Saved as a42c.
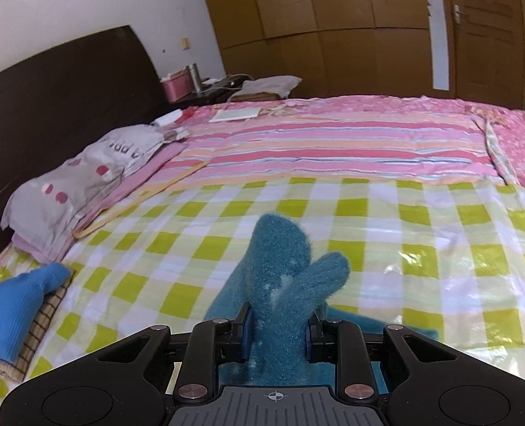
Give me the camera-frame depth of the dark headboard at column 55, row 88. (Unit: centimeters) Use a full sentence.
Measured from the camera, the dark headboard at column 55, row 88 is 84.6 cm away.
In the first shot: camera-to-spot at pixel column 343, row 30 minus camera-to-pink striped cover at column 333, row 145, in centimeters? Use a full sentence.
Behind the pink striped cover at column 333, row 145, at a greater camera distance, sits the spot at pixel column 343, row 30, by 99.0 cm.
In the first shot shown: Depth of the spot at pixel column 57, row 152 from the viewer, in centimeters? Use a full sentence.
Relative to the camera, the spot at pixel column 57, row 152 sits at a depth of 87.2 cm.
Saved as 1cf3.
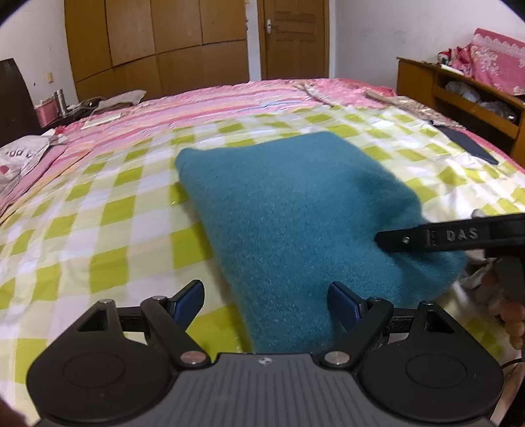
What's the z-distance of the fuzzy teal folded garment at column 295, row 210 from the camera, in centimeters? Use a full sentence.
Relative to the camera, the fuzzy teal folded garment at column 295, row 210 sits at a depth of 19.1 cm.
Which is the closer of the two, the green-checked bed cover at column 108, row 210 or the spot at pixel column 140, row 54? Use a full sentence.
Depth-wise, of the green-checked bed cover at column 108, row 210 and the spot at pixel column 140, row 54, the nearer is the green-checked bed cover at column 108, row 210.
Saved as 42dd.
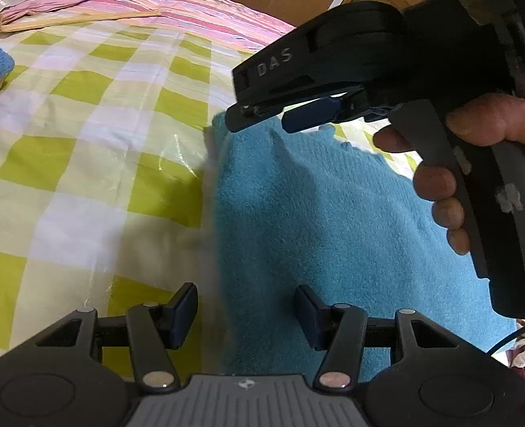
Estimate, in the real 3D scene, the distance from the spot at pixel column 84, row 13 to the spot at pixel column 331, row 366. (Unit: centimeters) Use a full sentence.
In the real scene, the spot at pixel column 84, row 13 and the spot at pixel column 331, row 366 are separated by 65.7 cm, point to point.
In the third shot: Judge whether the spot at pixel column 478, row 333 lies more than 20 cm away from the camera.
Yes.
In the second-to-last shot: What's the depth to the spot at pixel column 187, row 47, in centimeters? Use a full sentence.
The spot at pixel column 187, row 47 is at a depth of 163.0 cm.
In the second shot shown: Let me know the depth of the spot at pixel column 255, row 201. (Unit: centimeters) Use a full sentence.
From the lens, the spot at pixel column 255, row 201 is about 20.2 cm away.
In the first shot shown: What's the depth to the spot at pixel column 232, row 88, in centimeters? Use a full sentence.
Measured from the camera, the spot at pixel column 232, row 88 is 153.5 cm away.
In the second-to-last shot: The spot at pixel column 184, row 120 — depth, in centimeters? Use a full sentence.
The spot at pixel column 184, row 120 is at a depth of 64.6 cm.
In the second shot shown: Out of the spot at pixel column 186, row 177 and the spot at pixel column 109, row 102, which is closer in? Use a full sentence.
Looking at the spot at pixel column 186, row 177 and the spot at pixel column 109, row 102, what sits nearer the lens is the spot at pixel column 186, row 177.
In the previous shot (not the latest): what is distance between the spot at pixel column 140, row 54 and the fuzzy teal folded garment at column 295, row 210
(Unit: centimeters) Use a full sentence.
distance from the spot at pixel column 140, row 54 to the fuzzy teal folded garment at column 295, row 210 is roughly 228.4 cm
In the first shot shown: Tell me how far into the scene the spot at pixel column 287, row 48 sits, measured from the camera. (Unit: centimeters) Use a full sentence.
Measured from the camera, the spot at pixel column 287, row 48 is 192.4 cm away.
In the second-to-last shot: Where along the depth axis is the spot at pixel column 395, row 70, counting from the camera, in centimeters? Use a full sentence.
The camera is separated from the spot at pixel column 395, row 70 by 172.9 cm.
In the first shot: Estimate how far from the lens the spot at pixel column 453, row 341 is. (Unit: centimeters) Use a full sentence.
From the lens, the spot at pixel column 453, row 341 is about 24.1 cm away.
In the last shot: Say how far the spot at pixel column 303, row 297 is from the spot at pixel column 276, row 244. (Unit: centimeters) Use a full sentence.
The estimated distance from the spot at pixel column 276, row 244 to the spot at pixel column 303, row 297 is 5.1 cm.
